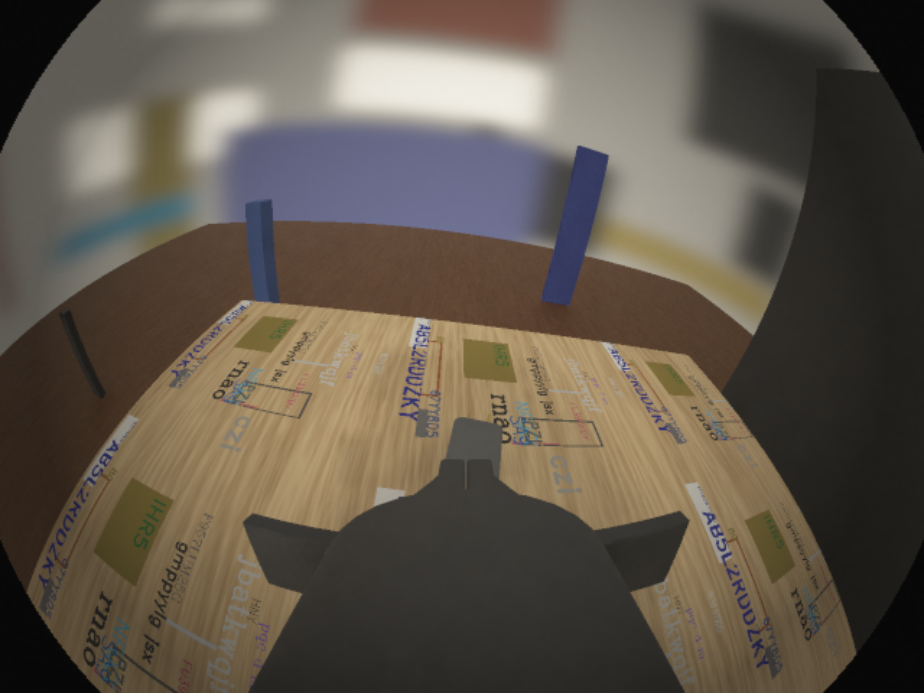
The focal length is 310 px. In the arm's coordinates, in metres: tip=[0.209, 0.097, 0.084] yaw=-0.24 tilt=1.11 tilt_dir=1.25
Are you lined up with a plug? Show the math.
Plug: at (475, 442)
Going straight down, the gripper lands at: (448, 536)
Offset right in the image ~ 0.011 m
Offset up in the image ~ 0.041 m
Image right, in the arm's axes = (cos(yaw), sin(yaw)) = (cos(-0.24), sin(-0.24)) = (0.971, -0.238)
Image up, in the arm's axes = (-sin(yaw), cos(yaw)) = (0.238, 0.971)
Move = offset right * image right + offset up * image up = 0.011 * (0.971, -0.238) + 0.041 * (0.238, 0.971) = (0.020, 0.037) m
New position = tip + move = (0.209, 0.097) + (0.020, 0.037) = (0.229, 0.134) m
Length of the move = sqrt(0.020**2 + 0.037**2) = 0.042 m
Lined up (within 0.02 m)? 0.042 >= 0.02, so no
